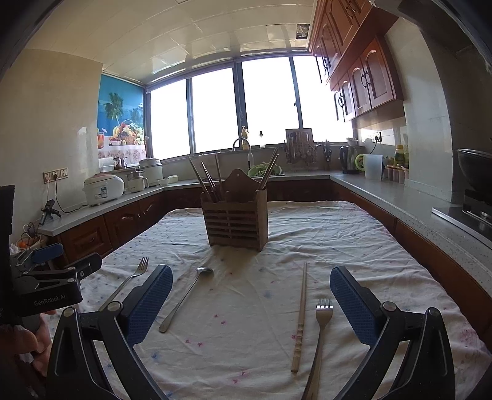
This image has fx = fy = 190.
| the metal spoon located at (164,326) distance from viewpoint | 21.7 cm |
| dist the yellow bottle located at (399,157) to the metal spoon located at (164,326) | 146.1 cm |
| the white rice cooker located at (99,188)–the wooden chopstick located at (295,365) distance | 152.3 cm |
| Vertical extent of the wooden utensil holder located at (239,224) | 11.6 cm |
